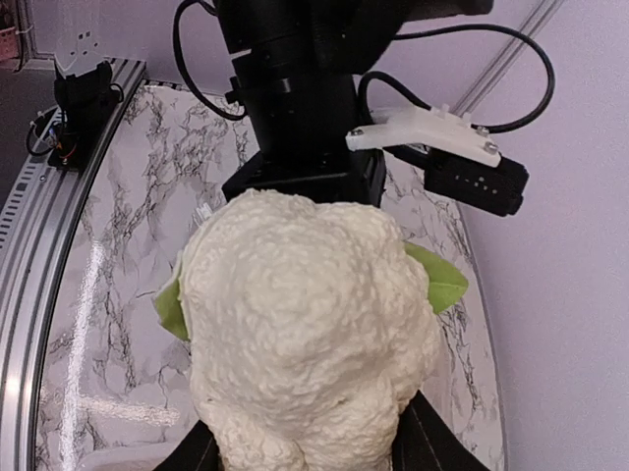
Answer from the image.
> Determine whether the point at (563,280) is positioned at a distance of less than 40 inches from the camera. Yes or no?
yes
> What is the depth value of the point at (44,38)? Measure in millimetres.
501 millimetres
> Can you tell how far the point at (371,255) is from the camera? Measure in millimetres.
76 millimetres
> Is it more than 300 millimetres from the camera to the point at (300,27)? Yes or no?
no
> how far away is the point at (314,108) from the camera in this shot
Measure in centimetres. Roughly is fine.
15 centimetres
